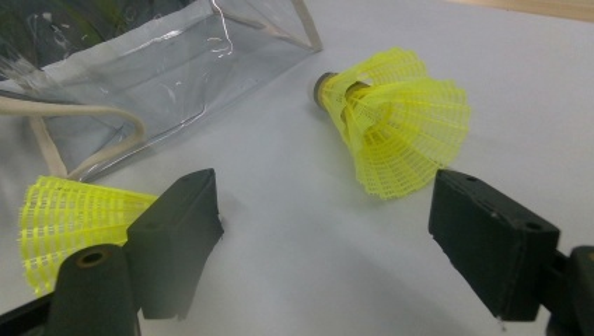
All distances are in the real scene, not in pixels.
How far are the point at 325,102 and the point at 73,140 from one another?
210mm

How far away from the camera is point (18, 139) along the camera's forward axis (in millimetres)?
273

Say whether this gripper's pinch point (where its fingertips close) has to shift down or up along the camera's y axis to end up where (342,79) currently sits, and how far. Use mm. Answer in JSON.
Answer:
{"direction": "up", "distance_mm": 61}

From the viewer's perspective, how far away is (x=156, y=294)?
6.8cm

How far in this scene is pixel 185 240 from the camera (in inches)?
2.88

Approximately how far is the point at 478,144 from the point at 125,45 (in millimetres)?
414

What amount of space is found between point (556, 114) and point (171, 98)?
0.292 metres

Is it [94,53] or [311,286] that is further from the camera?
[94,53]

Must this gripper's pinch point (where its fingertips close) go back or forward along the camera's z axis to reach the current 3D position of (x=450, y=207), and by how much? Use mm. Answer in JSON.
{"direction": "back", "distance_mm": 25}

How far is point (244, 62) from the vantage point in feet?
0.984

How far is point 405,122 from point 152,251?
15.7cm

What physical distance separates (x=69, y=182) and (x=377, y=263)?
15.2 cm

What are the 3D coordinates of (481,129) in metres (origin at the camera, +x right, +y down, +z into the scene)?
(0.116, -0.024, 0.190)

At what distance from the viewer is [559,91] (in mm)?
200

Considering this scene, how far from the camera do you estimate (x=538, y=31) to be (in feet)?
0.825

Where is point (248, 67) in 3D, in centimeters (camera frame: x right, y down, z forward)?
(-4.6, -9.5, 29.2)

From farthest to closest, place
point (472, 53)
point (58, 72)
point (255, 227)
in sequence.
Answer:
1. point (58, 72)
2. point (472, 53)
3. point (255, 227)

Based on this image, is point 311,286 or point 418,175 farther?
point 418,175

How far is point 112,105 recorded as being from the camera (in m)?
0.286

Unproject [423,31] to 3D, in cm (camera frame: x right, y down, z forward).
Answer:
(11.9, -12.8, 28.4)

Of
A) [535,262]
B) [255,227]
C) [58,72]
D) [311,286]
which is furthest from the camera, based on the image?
[58,72]

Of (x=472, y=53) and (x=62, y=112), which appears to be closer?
(x=62, y=112)

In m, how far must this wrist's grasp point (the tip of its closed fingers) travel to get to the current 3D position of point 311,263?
0.055

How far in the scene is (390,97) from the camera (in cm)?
15.3

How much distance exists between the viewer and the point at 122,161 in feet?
0.749

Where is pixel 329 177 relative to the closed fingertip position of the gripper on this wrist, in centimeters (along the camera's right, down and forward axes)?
(1.1, -0.1, 7.2)

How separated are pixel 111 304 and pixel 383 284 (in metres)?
0.115
